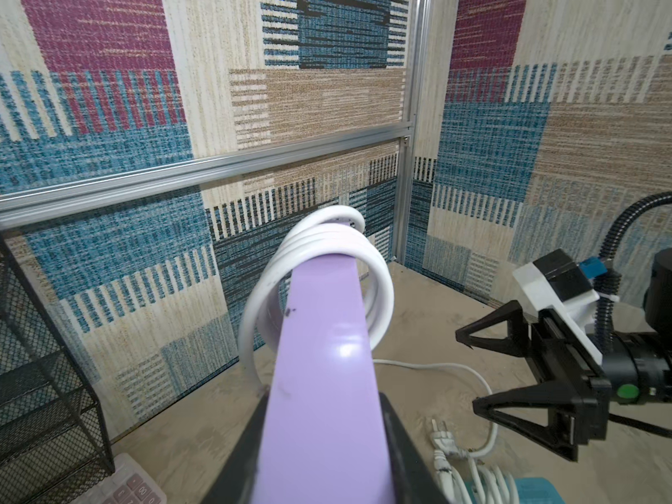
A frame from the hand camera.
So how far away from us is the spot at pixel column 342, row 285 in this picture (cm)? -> 12.4
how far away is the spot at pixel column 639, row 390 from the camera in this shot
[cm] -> 25.7
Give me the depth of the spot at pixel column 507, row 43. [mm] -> 562
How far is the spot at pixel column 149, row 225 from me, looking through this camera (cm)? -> 39.2
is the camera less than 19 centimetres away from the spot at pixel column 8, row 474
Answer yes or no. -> No.
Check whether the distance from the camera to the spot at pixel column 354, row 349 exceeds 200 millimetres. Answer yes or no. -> No.
